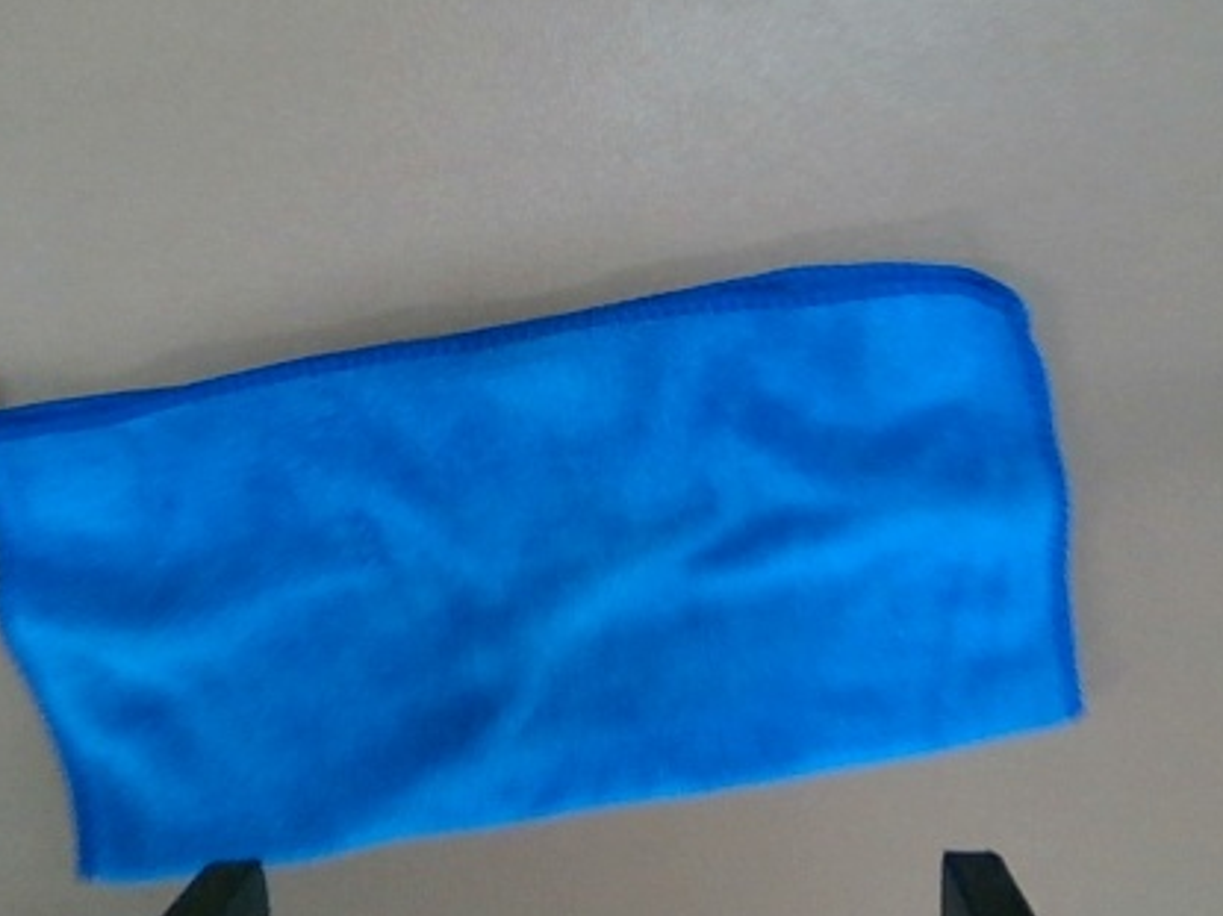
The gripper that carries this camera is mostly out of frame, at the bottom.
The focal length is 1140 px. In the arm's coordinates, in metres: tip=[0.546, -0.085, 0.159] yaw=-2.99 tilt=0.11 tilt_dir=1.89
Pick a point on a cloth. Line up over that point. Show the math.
Cloth: at (711, 537)
Going straight down, the gripper lands at: (627, 546)
Offset right in the picture ≈ 0.023 m
Offset up in the picture ≈ 0.001 m
Picture right, in the arm's axes = (cos(yaw), sin(yaw)) = (cos(-2.99), sin(-2.99)) = (-0.989, -0.151)
Picture up, in the arm's axes = (-sin(yaw), cos(yaw)) = (0.151, -0.989)
Move = offset right × picture right + offset up × picture up = 0.023 × (-0.989, -0.151) + 0.001 × (0.151, -0.989) = (-0.023, -0.004) m
New position = tip + move = (0.546, -0.085) + (-0.023, -0.004) = (0.523, -0.089) m
Distance to move = √((-0.023)² + (-0.004)²) = 0.023 m
Lined up before the move (within 0.02 m)? 0.023 ≥ 0.02, so no
